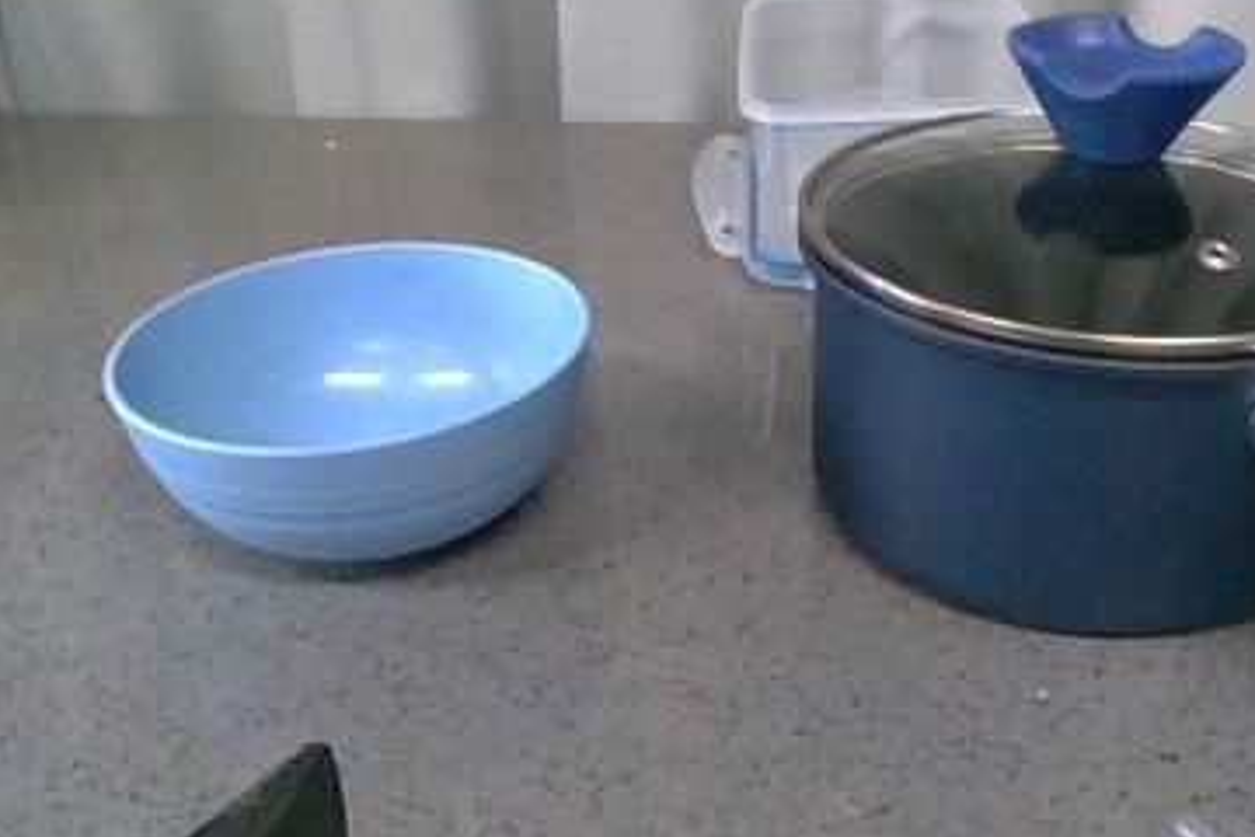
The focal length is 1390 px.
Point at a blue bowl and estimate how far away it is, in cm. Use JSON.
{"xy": [339, 402], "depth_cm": 44.8}
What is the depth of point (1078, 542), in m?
0.349
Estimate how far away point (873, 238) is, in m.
0.367
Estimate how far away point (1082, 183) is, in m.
0.372
